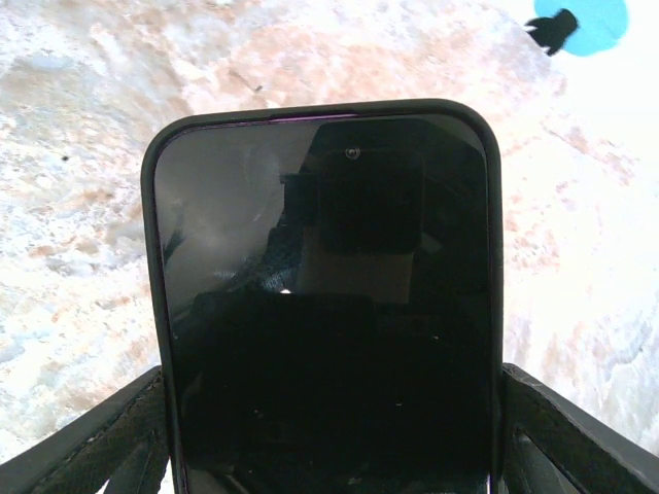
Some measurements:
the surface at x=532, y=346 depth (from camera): 12.1 in
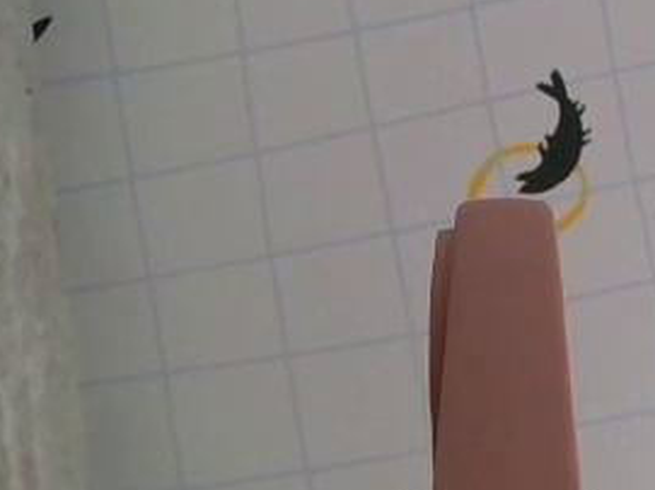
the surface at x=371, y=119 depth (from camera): 25.6 in
